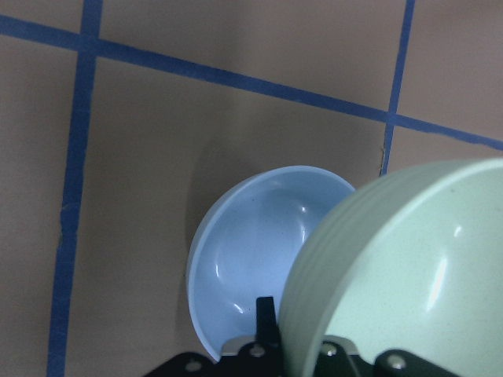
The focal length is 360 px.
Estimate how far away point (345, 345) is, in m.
0.118
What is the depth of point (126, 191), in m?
0.227
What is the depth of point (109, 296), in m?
0.232
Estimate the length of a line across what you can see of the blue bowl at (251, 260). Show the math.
True span: about 11.3 cm
Edges: (197, 336), (302, 166)
Apparent span = sqrt((302 - 197)^2 + (336 - 166)^2) = 200 px
